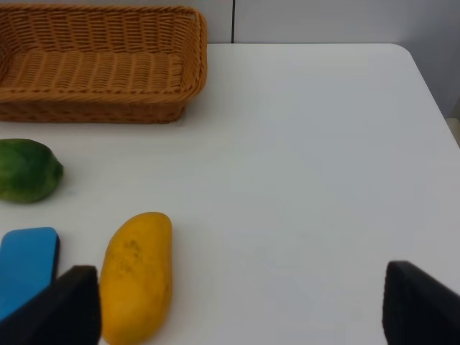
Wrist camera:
The along-axis distance from the fingertips to the orange mango at (136, 277) works out to 7.6 inches.
In the pointing direction, the distance still to close between the jaws and the lighter green fruit at (27, 169) is 11.5 inches.
The blue eraser at (24, 266) sits 13.1 inches from the gripper's fingertips.
The TCP must translate sideways to align with the orange mango at (136, 277), by 3.1 inches left.
Measured against the claw, the lighter green fruit at (27, 169) lies left.
